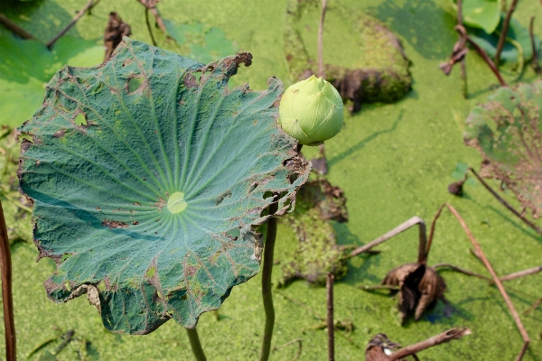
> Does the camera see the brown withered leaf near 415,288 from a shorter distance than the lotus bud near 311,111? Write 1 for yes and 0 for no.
0
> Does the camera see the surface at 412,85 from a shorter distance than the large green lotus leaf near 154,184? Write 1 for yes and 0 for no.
0
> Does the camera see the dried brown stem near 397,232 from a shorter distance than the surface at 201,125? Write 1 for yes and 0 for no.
0
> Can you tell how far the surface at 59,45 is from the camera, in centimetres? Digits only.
168.1
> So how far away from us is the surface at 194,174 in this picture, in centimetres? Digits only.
125.4
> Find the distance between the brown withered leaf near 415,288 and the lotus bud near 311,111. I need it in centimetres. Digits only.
56.5
